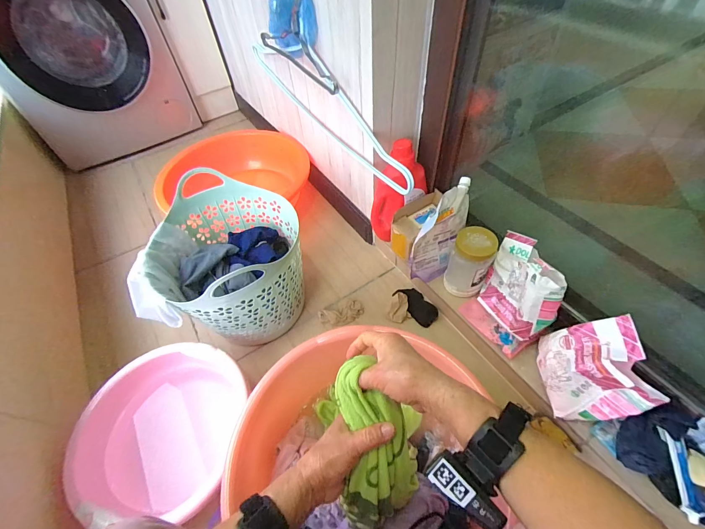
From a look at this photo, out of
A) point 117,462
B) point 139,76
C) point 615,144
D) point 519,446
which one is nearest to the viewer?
point 519,446

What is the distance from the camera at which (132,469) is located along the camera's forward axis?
0.791 metres

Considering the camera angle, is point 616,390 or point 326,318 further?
point 326,318

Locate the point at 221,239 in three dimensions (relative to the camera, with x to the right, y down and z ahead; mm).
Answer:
(-375, -72, 932)

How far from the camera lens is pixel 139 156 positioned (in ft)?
5.265

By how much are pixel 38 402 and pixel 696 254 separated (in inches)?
65.34

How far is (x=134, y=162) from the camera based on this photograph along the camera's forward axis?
1572 mm

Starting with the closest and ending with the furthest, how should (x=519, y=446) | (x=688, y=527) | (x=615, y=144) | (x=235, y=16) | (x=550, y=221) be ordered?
(x=519, y=446), (x=688, y=527), (x=550, y=221), (x=615, y=144), (x=235, y=16)

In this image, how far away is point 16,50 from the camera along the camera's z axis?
132.1 centimetres

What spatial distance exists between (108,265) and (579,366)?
137.0 cm

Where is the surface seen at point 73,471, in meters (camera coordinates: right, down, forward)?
(-0.536, 0.398, 0.622)

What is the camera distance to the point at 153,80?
147.2 cm

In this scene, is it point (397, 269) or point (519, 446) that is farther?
point (397, 269)

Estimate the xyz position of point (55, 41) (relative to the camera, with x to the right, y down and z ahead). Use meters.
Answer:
(-1.345, -1.010, 1.470)

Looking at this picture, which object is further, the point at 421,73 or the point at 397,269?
the point at 397,269

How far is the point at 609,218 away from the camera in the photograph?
983mm

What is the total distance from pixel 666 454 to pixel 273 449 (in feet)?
2.388

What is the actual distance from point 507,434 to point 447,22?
0.727 meters

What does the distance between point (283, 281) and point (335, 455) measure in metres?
0.438

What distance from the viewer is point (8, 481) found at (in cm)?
56.9

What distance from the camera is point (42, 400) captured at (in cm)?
70.3

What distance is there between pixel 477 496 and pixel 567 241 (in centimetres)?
77.0

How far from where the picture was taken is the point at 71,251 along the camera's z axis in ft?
3.725
